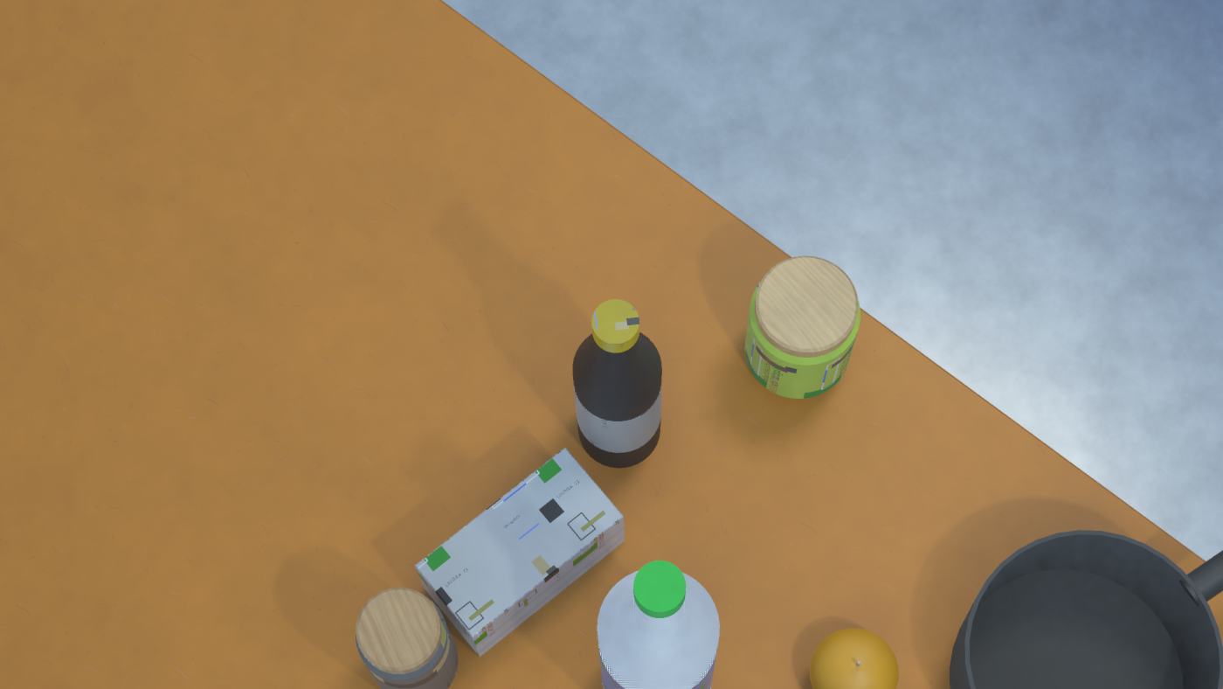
Prompt: camera to the box at <521, 552> distance pls
Round it.
Response: Depth: 1.5 m.

Prompt: Does the camera see the bottle at <658, 631> at a greater distance than the jar at <802, 327>? (Y/N)
Response: N.

Prompt: hey which is further back, the spot at pixel <1122, 603> or the spot at pixel <1168, 525>
Response: That's the spot at pixel <1168, 525>.

